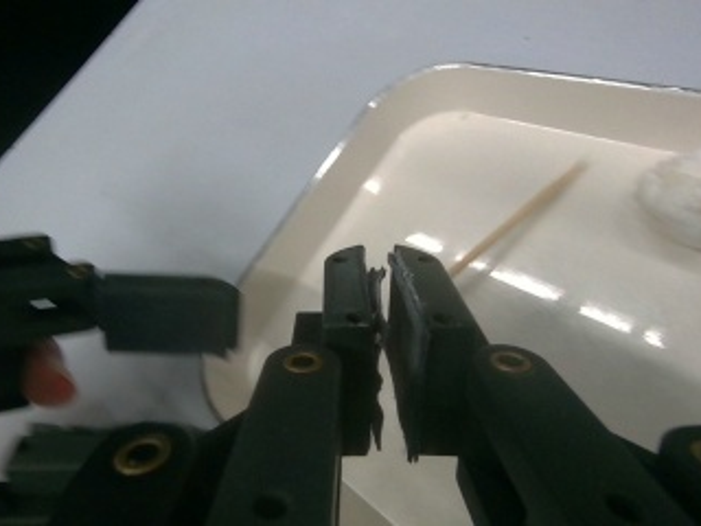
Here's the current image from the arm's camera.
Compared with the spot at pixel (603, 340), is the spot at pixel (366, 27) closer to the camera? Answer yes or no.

No

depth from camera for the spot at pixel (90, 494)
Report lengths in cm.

About 4.8 centimetres

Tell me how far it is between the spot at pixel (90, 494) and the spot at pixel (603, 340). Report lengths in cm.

About 12.4 centimetres

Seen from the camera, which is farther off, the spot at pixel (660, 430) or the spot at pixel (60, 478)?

The spot at pixel (660, 430)

